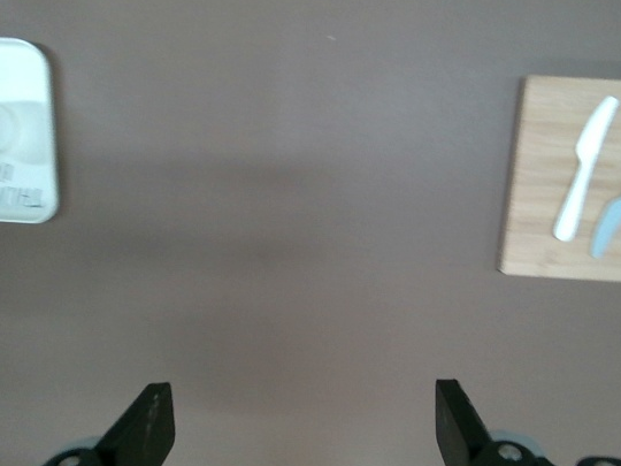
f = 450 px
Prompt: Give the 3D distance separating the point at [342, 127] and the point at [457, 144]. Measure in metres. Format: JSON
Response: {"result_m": 0.140}

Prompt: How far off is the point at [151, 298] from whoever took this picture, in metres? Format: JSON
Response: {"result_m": 0.598}

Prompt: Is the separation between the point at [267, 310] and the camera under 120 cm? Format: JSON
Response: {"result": true}

